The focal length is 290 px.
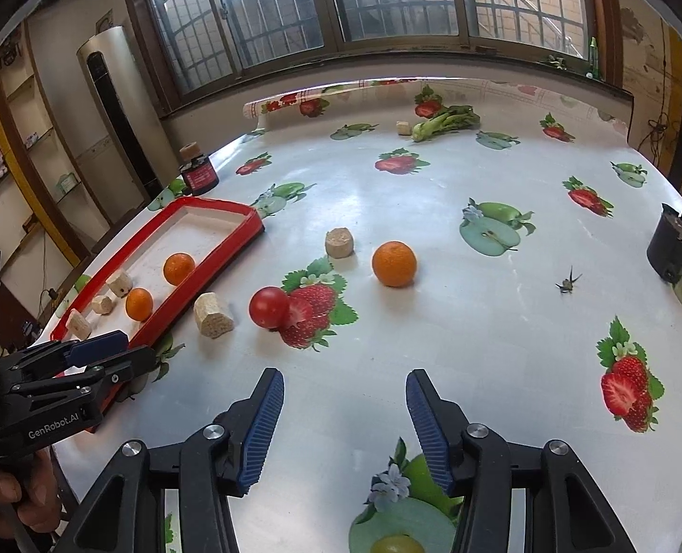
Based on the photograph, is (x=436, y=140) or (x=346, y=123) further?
(x=346, y=123)

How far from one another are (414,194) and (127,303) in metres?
0.33

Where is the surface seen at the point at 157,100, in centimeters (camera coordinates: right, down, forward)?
(-132.0, -131.3, 152.8)

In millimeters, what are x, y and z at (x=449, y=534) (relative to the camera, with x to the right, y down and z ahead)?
(58, 135, 101)

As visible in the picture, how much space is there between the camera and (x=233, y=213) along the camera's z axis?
1.112 ft

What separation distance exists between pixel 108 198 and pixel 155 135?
22.72 inches

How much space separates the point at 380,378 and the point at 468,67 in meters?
1.32

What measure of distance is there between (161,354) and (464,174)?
393 mm

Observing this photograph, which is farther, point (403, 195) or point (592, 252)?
point (403, 195)

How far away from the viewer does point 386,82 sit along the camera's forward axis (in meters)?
0.47

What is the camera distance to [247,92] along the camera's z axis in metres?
1.38

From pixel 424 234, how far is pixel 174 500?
30.4cm

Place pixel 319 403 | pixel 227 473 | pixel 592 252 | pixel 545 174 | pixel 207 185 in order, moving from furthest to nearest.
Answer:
1. pixel 207 185
2. pixel 545 174
3. pixel 592 252
4. pixel 319 403
5. pixel 227 473

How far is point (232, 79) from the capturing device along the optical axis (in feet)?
4.70

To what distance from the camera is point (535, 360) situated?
0.522 feet

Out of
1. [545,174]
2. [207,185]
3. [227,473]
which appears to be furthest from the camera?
[207,185]

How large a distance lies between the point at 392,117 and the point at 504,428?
1.885ft

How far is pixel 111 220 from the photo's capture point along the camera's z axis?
1637mm

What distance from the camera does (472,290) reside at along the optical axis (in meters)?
0.21

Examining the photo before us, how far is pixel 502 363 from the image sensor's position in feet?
0.54

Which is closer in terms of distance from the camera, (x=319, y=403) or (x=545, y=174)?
(x=319, y=403)

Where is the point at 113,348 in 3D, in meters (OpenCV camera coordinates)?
(-0.182, 0.053, 0.175)

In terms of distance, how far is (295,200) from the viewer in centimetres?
35.5
